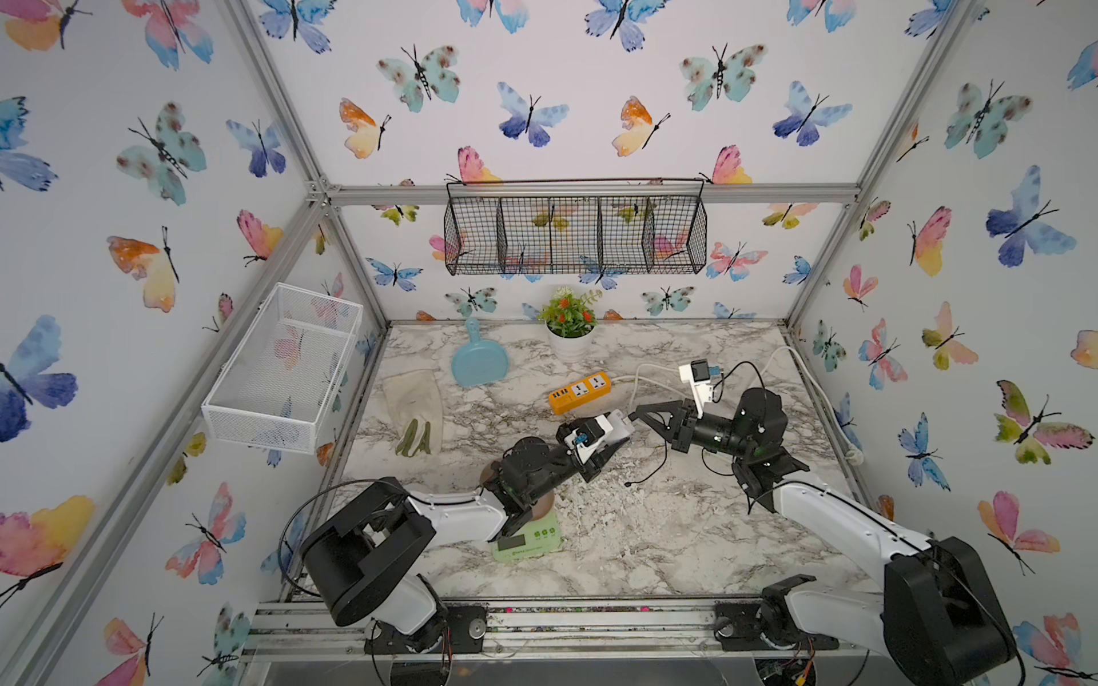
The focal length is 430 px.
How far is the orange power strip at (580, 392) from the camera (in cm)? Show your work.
Physical span: about 16.8 cm
Edges: (549, 405), (611, 379)
Span in pixels = sqrt((611 - 549)^2 + (405 - 379)^2) = 67 px
Depth = focal length * physical span / span in pixels = 430 * 16.8 / 67 = 107.8 cm
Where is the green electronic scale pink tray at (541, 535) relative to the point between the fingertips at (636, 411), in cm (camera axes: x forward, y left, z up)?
8.8, 17.1, -25.2
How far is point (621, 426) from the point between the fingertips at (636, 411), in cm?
3.6
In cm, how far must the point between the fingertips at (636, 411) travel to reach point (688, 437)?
10.5
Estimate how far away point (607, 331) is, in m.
1.220
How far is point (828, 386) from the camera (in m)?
1.130
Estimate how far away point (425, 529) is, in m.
0.466
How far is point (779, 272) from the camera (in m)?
1.150
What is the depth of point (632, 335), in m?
1.207
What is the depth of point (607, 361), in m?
1.148
